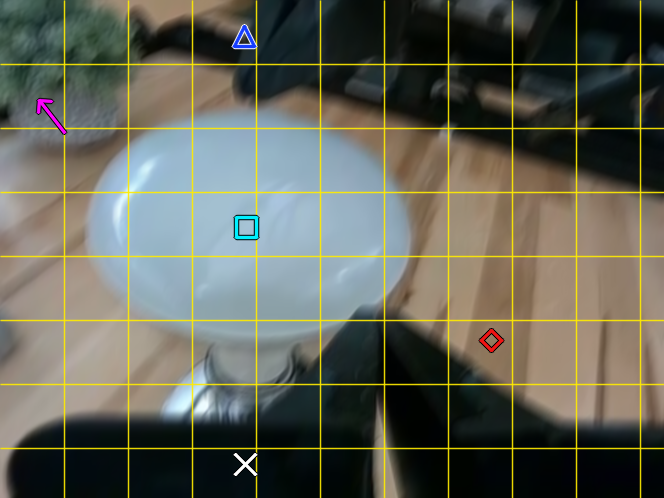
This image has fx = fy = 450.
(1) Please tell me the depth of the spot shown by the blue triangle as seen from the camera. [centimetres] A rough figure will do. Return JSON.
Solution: {"estimate_cm": 67}
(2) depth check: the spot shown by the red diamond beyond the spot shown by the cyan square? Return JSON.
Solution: {"estimate": true}
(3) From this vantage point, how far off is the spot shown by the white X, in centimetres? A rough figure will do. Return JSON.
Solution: {"estimate_cm": 3}
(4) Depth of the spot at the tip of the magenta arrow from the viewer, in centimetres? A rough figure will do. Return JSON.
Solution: {"estimate_cm": 36}
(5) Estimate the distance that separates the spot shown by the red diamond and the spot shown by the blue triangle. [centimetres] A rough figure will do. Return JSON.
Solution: {"estimate_cm": 57}
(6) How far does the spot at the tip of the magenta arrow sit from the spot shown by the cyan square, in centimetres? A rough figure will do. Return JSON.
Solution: {"estimate_cm": 34}
